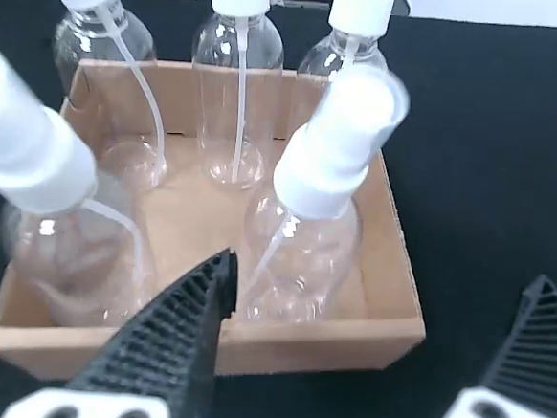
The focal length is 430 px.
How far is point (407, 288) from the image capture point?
0.200 m

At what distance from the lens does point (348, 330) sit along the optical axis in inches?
7.20

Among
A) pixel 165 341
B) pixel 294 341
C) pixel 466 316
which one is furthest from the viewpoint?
pixel 466 316

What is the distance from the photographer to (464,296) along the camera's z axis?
256 mm

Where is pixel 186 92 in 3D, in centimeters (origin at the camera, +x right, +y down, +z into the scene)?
(-6.0, -7.6, 28.1)

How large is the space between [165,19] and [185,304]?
13.57 inches

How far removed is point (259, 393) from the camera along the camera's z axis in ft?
0.712

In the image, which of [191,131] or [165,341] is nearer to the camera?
[165,341]

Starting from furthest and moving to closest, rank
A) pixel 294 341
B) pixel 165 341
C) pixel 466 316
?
1. pixel 466 316
2. pixel 294 341
3. pixel 165 341

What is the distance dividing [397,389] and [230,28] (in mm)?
195

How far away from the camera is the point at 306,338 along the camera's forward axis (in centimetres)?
18.1

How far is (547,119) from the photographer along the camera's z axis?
345mm

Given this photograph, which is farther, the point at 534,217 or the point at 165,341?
the point at 534,217

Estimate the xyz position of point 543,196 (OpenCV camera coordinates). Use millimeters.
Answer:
(185, -9, 304)

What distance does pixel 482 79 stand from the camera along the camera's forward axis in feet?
1.197

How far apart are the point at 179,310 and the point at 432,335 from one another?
182 mm

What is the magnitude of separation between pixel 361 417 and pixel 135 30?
21.4 cm

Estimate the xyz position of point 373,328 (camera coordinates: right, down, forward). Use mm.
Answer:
(40, 51, 184)

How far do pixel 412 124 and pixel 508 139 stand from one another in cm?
7.4

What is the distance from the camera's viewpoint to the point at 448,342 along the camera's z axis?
24.0cm

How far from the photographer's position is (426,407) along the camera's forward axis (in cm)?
22.0

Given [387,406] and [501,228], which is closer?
[387,406]
